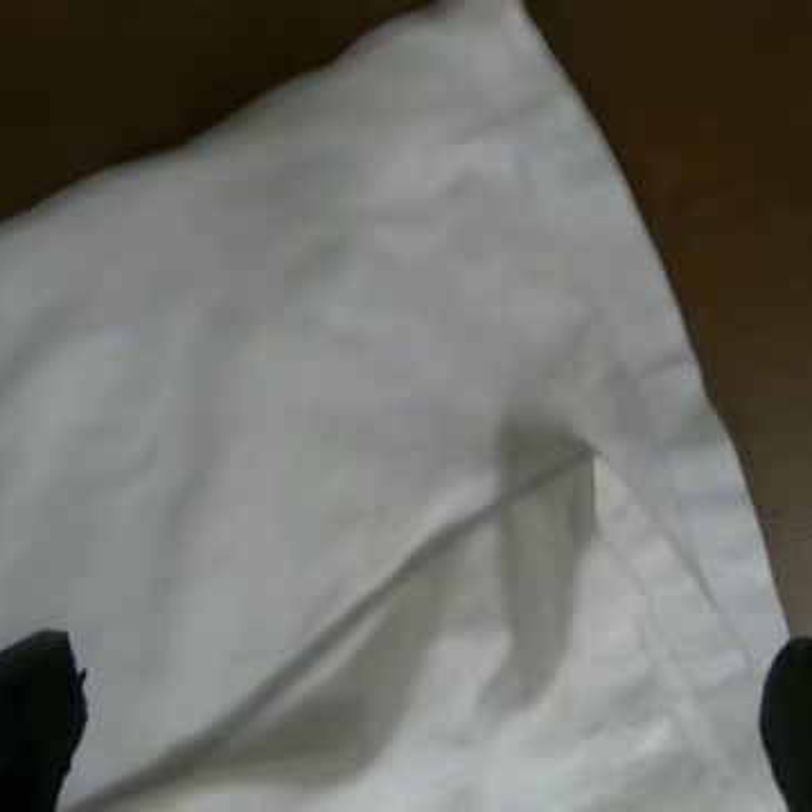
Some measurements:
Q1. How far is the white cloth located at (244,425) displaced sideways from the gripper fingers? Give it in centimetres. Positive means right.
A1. -6

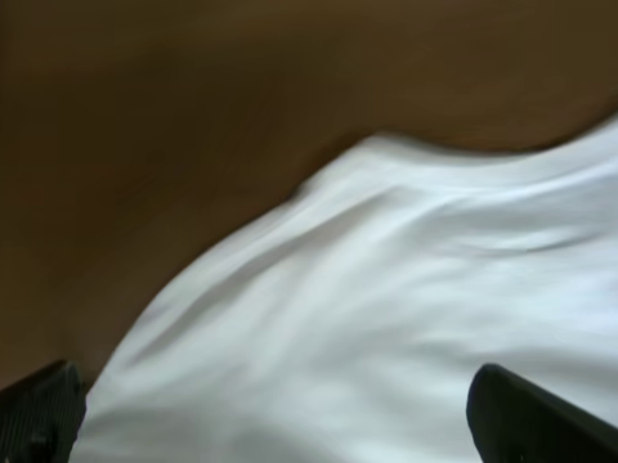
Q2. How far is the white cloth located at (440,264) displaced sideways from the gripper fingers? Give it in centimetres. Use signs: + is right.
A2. 10

